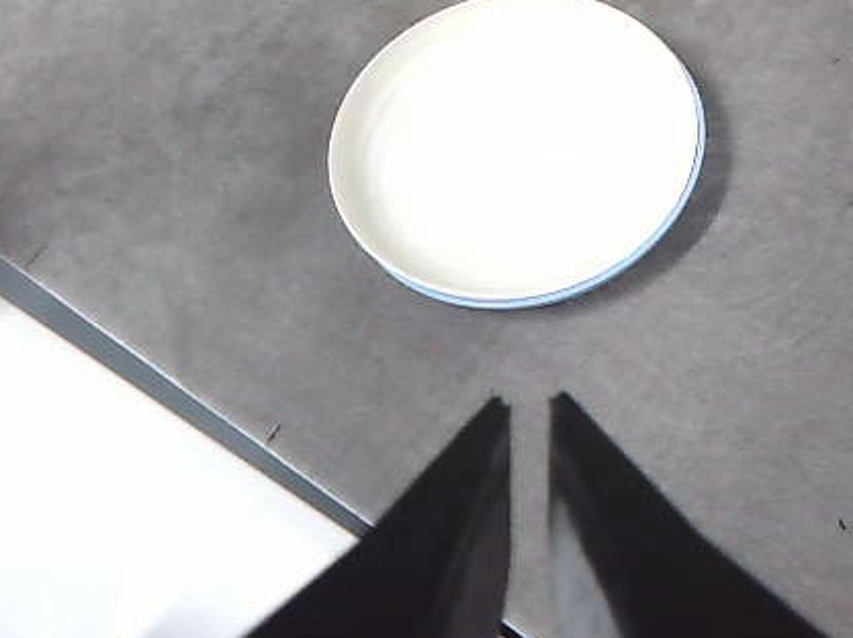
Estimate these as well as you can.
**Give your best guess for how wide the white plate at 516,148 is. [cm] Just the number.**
19.5

